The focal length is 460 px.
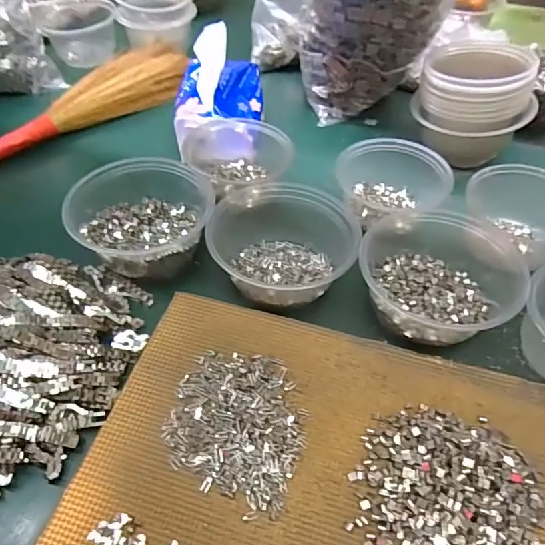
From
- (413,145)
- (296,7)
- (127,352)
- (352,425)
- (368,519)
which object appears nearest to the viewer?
(368,519)

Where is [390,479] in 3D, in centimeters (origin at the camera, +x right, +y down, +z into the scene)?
(8.3, 14.8, 31.3)

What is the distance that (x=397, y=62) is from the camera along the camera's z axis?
0.606m

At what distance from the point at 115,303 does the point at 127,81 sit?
0.349m

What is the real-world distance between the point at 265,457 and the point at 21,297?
231mm

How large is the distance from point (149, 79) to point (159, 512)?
1.804 ft

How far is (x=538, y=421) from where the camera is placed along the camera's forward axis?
357 mm

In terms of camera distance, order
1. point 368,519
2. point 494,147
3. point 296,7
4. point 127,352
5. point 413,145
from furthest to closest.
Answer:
1. point 296,7
2. point 494,147
3. point 413,145
4. point 127,352
5. point 368,519

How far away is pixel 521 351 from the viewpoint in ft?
1.334

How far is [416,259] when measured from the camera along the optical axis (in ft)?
1.491

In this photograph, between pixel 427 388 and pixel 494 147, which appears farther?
pixel 494 147

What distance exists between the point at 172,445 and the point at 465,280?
301 mm

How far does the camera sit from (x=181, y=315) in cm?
40.9

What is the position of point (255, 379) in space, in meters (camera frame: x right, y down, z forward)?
(-0.015, 0.089, 0.367)

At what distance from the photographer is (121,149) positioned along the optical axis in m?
0.633

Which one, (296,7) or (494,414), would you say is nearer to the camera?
(494,414)

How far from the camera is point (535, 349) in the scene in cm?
40.5

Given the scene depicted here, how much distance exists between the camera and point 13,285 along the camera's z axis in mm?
373

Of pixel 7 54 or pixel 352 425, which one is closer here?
pixel 352 425

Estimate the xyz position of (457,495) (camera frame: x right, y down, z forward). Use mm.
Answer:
(126, 154, 303)

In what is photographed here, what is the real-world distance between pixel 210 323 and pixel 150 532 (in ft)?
0.570

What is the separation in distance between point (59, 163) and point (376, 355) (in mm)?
474

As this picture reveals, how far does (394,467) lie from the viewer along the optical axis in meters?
0.320
